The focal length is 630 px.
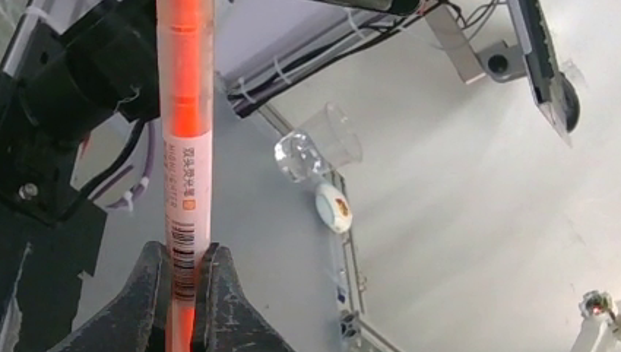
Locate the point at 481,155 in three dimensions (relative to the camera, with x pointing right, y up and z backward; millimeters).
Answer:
(332, 40, -1306)

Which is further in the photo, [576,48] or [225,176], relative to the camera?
[576,48]

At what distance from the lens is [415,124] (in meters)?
1.203

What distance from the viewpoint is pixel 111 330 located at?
88mm

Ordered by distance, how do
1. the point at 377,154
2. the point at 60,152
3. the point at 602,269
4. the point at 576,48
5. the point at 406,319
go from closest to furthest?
the point at 60,152 < the point at 576,48 < the point at 377,154 < the point at 602,269 < the point at 406,319

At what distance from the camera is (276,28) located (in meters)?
0.788

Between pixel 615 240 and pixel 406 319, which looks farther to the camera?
pixel 406 319

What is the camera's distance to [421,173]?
132.0 cm

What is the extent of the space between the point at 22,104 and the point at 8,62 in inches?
2.18

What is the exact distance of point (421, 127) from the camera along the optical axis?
1.210 meters

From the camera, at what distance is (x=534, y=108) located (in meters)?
1.220

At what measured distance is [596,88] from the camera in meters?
1.197

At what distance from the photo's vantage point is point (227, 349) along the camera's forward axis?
0.083 m

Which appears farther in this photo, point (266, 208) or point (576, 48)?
point (576, 48)

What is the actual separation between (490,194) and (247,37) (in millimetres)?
800

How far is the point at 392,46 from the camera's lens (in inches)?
40.89

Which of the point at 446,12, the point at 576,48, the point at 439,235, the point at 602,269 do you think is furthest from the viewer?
the point at 602,269

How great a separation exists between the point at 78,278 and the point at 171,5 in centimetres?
38.6

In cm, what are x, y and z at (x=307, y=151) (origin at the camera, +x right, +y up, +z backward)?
(-0.7, 3.4, -87.9)

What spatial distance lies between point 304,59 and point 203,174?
0.690 meters

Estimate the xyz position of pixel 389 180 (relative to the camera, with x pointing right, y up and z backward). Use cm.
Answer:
(15.6, -0.9, -133.0)

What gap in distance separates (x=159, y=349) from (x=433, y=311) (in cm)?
178.0

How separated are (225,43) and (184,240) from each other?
0.697 meters
